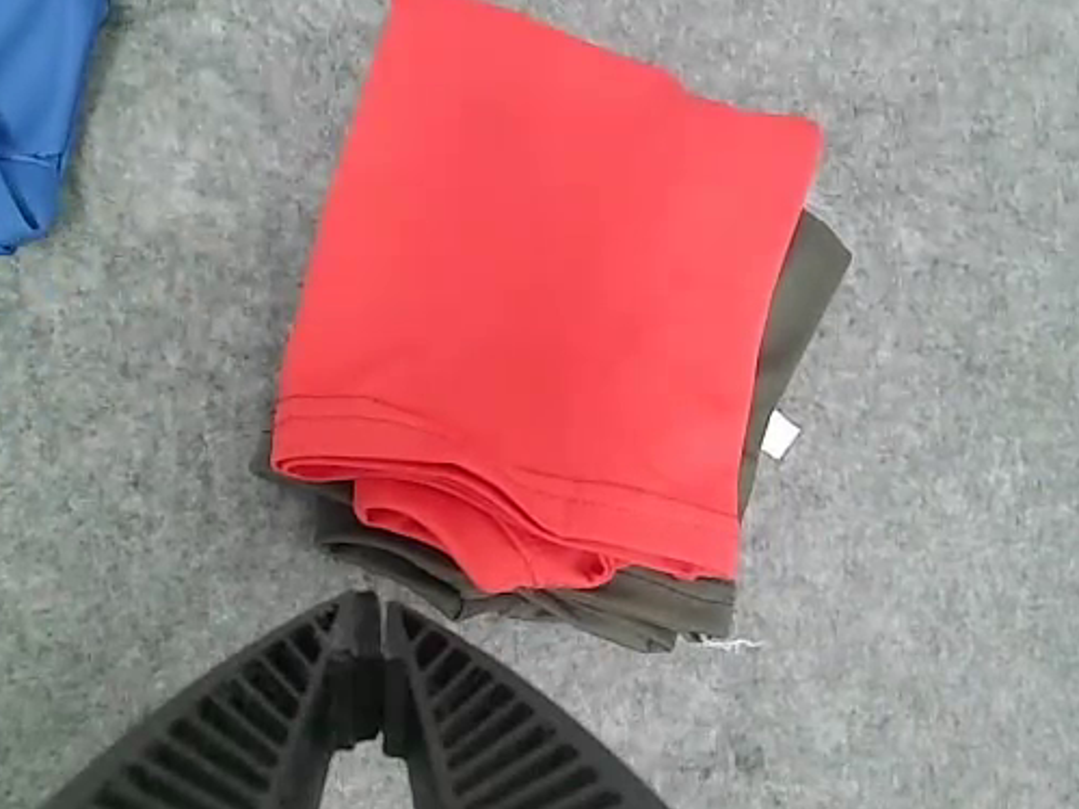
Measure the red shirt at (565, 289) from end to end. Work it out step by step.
Actual size ~ 18.6 cm
Edge pixels: (459, 616), (639, 63)
Size in pixels = sqrt((639 - 459)**2 + (616 - 63)**2) = 582 px
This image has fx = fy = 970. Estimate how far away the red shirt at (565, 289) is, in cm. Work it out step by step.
Distance from the camera = focal length * actual size / size in pixels = 970 * 18.6 / 582 = 31.0 cm
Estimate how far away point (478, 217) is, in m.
0.29
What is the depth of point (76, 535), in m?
0.28
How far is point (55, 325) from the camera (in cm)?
27.7
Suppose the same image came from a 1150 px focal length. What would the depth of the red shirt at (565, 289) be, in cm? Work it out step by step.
Distance from the camera = focal length * actual size / size in pixels = 1150 * 18.6 / 582 = 36.8 cm
